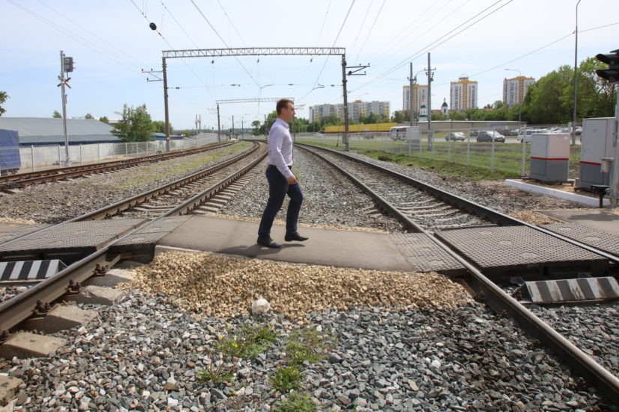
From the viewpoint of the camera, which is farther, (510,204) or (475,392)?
(510,204)

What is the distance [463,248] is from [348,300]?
7.06ft

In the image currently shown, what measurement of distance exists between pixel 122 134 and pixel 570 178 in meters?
54.2

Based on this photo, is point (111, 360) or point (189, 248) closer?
point (111, 360)

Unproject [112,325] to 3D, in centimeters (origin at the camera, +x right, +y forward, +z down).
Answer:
(-166, 363, 99)

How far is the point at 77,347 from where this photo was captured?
3.24 m

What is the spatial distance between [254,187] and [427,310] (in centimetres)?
978

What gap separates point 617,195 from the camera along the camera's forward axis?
932 centimetres

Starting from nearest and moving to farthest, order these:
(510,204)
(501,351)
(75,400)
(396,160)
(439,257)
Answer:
(75,400), (501,351), (439,257), (510,204), (396,160)

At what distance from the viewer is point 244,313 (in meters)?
3.91

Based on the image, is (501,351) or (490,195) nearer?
(501,351)

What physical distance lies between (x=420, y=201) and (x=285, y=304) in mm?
7368

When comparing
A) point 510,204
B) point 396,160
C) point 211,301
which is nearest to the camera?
point 211,301

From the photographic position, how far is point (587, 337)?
3.59m

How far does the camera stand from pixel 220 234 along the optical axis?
6.22 m

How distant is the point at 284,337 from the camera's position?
351 cm

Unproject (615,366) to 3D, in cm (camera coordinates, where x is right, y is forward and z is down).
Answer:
(206, 318, 108)

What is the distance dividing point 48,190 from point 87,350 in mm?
11611

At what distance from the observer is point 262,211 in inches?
367

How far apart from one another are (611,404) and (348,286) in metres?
2.18

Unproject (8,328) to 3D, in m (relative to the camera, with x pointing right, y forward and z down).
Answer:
(-2.41, 3.41, 0.98)

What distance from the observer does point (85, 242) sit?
17.4 ft

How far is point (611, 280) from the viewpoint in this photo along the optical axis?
14.9 ft
